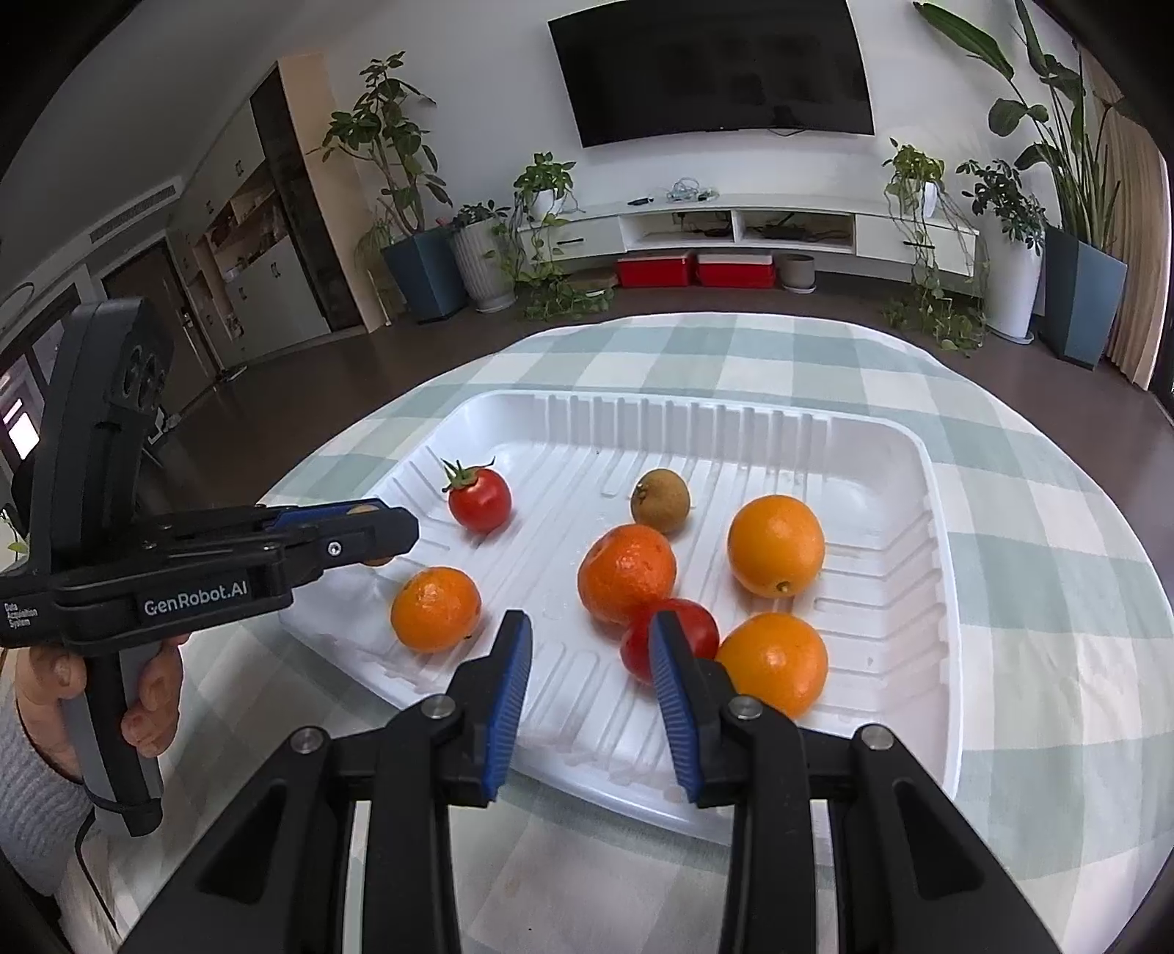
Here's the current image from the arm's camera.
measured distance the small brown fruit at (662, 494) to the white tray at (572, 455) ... 9.0 cm
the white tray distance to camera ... 26.5 cm
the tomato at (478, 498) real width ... 3.1 cm
